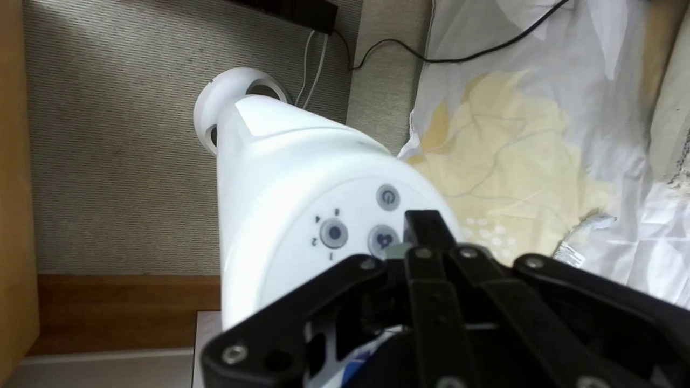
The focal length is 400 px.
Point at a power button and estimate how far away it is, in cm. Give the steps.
Location: (386, 193)
Edges: (378, 188), (397, 207)
Apparent span = √((397 − 378)² + (207 − 188)²) = 27 px
Actual span ≈ 1.2 cm
Distance from the camera = focal length × actual span / apparent span = 400 × 1.2 / 27 = 17.8 cm
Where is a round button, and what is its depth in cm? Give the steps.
Location: (334, 230)
Edges: (333, 218), (333, 248)
Apparent span = 248 − 218 = 30 px
Actual span ≈ 1.2 cm
Distance from the camera = focal length × actual span / apparent span = 400 × 1.2 / 30 = 16.0 cm
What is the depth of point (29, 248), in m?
0.899
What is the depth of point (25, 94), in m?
0.844
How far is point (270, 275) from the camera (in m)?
0.156
